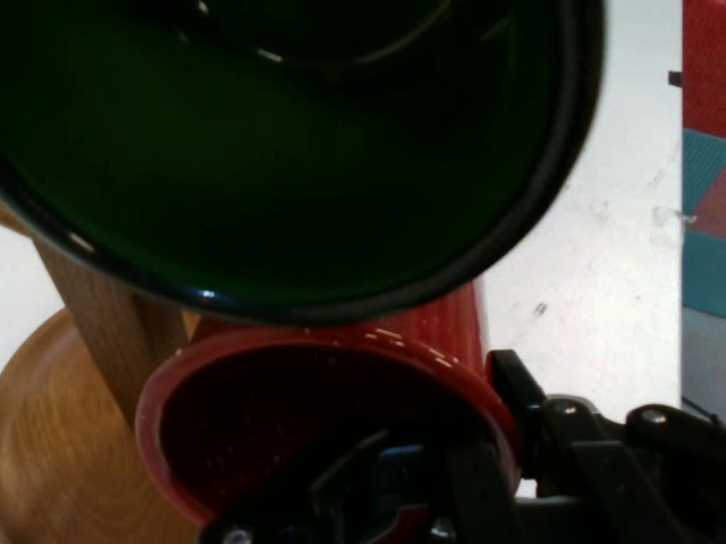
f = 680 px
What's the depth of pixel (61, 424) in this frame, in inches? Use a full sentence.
Relative to the camera, pixel (61, 424) sits at a depth of 11.3 inches.
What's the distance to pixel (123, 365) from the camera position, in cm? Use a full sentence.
The distance between the lens and pixel (123, 365) is 22.1 centimetres.
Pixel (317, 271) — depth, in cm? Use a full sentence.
The distance from the camera to pixel (317, 271) is 12.4 centimetres.
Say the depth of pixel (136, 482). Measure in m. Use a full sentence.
From where the picture was taken, pixel (136, 482) is about 0.281 metres away.
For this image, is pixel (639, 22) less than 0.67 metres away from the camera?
Yep
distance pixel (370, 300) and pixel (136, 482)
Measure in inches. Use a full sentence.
Taking depth into account, pixel (370, 300) and pixel (136, 482) are 8.0 inches apart.
